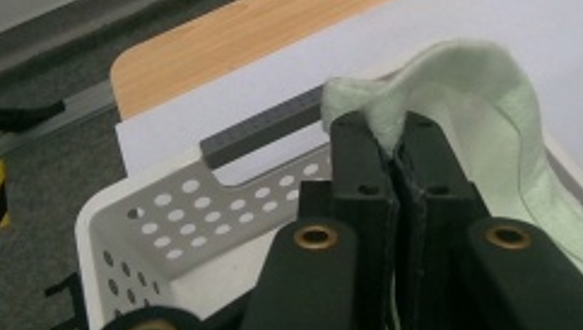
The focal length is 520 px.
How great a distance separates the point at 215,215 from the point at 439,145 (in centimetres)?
21.0

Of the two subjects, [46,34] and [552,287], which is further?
[46,34]

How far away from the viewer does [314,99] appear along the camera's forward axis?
0.257 m

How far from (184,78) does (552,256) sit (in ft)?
1.269

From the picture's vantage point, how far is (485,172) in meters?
0.121

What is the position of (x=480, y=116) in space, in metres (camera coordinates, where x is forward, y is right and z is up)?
(0.115, 0.043, 0.011)

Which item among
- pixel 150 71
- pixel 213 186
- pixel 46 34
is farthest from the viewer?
pixel 46 34

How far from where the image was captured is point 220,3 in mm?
1355

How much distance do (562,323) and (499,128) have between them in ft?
0.228

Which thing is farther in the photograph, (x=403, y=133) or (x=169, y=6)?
(x=169, y=6)

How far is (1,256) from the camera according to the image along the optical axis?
42.90 inches

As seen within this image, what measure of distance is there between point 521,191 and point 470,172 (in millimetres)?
16

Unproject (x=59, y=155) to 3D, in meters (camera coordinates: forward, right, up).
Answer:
(1.191, -0.510, 0.023)

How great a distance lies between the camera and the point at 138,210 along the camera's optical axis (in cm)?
26.9

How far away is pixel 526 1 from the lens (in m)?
0.363

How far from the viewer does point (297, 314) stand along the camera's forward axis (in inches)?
2.35

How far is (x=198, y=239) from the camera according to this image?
298 mm

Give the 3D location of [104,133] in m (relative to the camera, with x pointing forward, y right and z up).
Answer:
(1.196, -0.414, 0.072)

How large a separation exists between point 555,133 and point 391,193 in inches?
10.59

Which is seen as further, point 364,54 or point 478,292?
point 364,54

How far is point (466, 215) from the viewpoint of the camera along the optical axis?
78mm

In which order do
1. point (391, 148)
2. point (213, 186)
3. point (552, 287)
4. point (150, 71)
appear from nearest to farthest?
point (552, 287)
point (391, 148)
point (213, 186)
point (150, 71)

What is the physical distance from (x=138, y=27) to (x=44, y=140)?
376 mm
